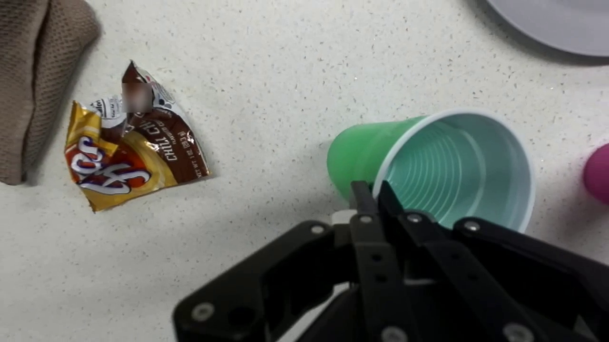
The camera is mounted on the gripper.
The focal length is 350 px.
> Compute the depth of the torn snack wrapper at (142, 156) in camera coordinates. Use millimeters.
307 millimeters
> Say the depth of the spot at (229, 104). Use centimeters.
31.2 centimeters
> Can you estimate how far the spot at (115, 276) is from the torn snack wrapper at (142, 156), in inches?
5.9 inches
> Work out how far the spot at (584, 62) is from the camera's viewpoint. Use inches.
11.2 inches
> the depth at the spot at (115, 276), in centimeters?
36.7 centimeters
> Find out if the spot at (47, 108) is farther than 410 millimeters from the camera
no
